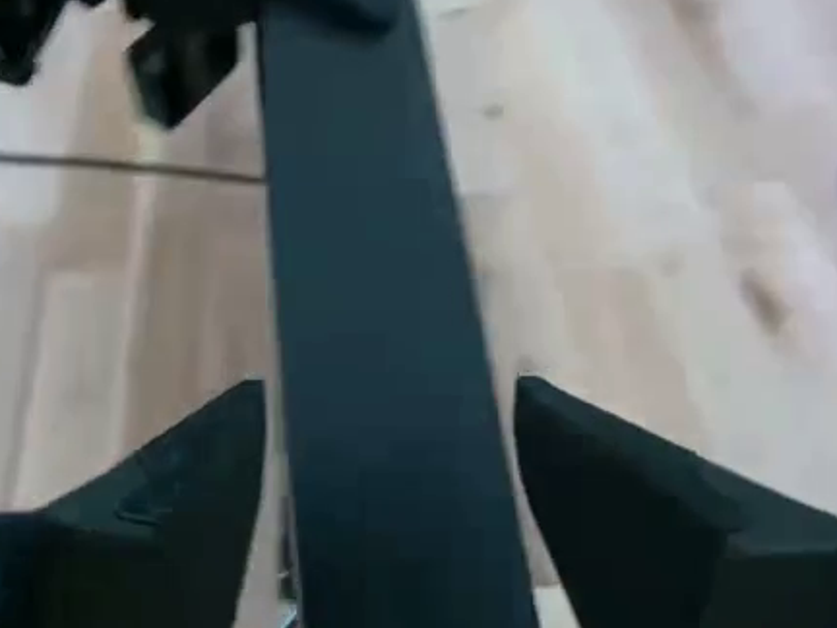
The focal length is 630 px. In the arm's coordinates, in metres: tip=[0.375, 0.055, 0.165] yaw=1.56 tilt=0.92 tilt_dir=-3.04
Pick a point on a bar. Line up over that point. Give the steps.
Bar: pixel (367, 326)
Spot straight below the gripper: (397, 435)
Offset right in the picture ≈ -0.005 m
Offset up in the picture ≈ 0.025 m
Picture right, in the arm's axes = (cos(yaw), sin(yaw)) = (cos(1.56), sin(1.56)) = (0.011, 1.000)
Picture up, in the arm's axes = (-sin(yaw), cos(yaw)) = (-1.000, 0.011)
Move = offset right × picture right + offset up × picture up = -0.005 × (0.011, 1.000) + 0.025 × (-1.000, 0.011) = (-0.025, -0.005) m
New position = tip + move = (0.375, 0.055) + (-0.025, -0.005) = (0.350, 0.050) m
Length of the move = √((-0.025)² + (-0.005)²) = 0.025 m
Already lined up (within 0.02 m)? 0.025 ≥ 0.02, so no
